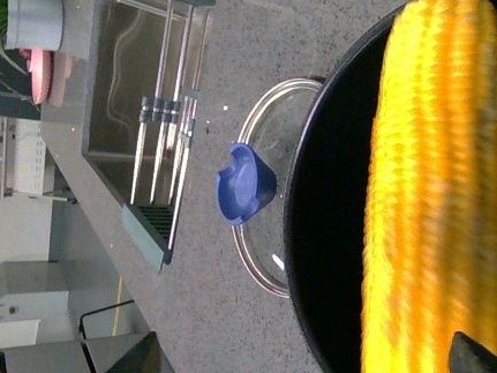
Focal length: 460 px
If a hand at the photo's centre reaches for the corn, does it go right or left?
(1) left
(2) right
Answer:
2
To extend this photo's scene beyond the gripper, continuing away from the corn, should I add canvas on the right or left edge?
(1) left
(2) right
Answer:
1
